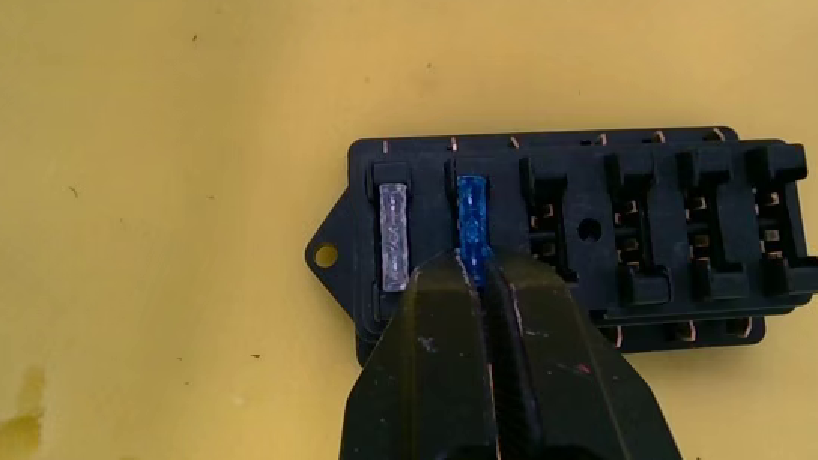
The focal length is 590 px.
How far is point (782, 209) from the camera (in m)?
0.12
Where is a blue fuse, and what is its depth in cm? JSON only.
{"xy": [471, 218], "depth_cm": 11.0}
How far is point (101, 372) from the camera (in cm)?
12.3
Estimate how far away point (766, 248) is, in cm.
12.2
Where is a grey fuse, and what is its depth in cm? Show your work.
Position in the image: (394, 238)
Edge pixels: (392, 183), (395, 292)
Apparent span = sqrt((395 - 392)^2 + (292 - 183)^2) = 109 px
Real span: about 2.0 cm
Depth = focal length * real span / apparent span = 590 * 2.0 / 109 = 10.8 cm
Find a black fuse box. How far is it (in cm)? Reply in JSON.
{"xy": [588, 241], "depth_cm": 11.6}
